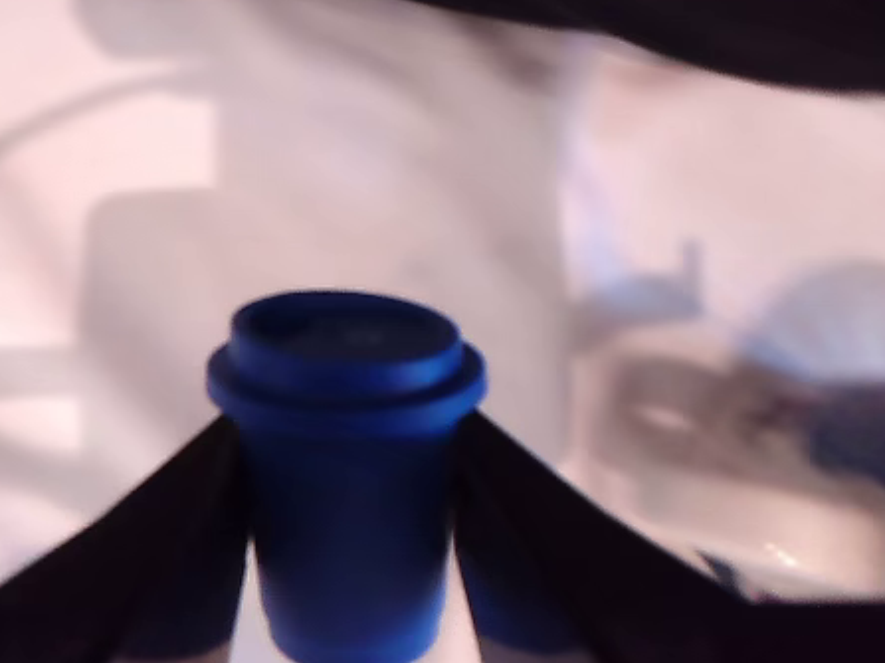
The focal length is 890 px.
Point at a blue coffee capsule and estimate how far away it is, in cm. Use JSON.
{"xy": [345, 472], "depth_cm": 10.3}
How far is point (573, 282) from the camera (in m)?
0.215
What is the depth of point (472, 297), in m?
0.209
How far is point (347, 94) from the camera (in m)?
0.207
